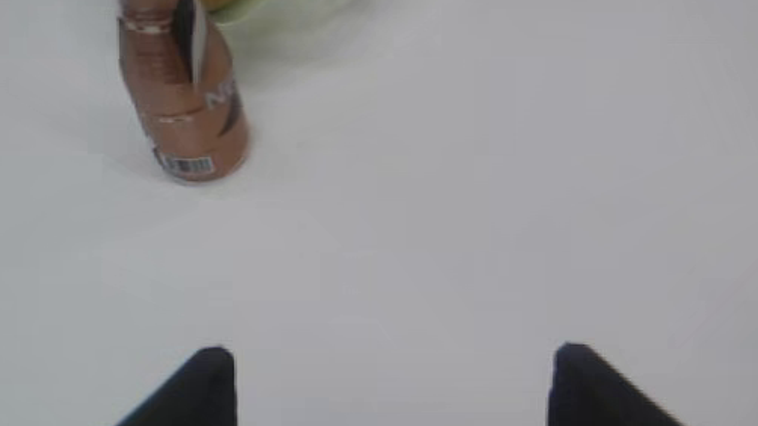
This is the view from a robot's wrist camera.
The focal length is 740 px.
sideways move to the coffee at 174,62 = 10.3 cm to the left
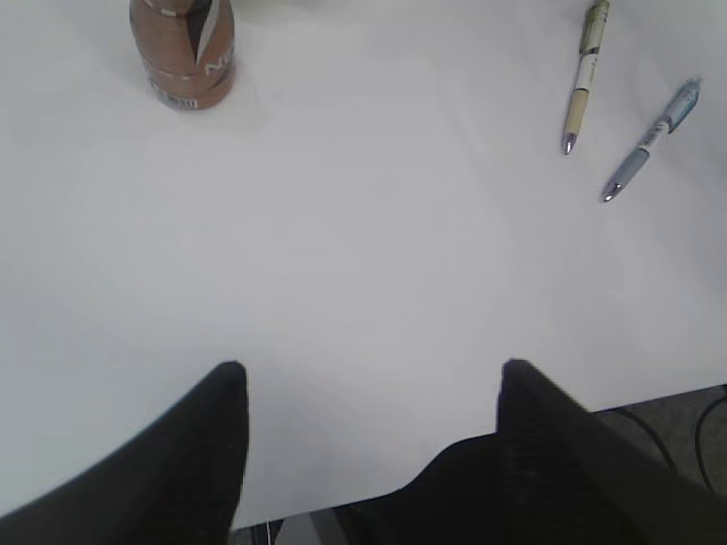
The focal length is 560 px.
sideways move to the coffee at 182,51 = 10.3 cm to the left
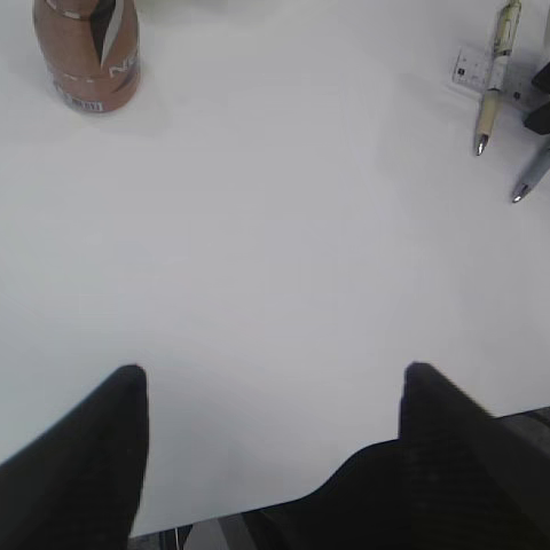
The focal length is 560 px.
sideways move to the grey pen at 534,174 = 21.2 cm to the right
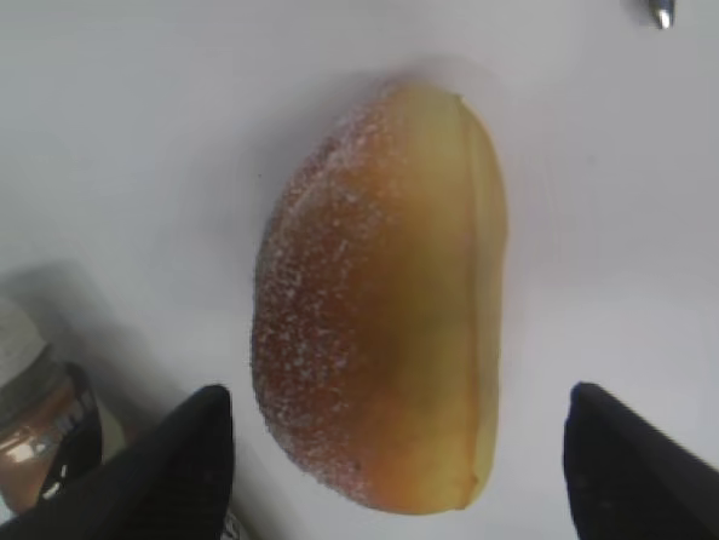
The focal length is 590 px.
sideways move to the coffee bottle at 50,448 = 10.0 cm to the left
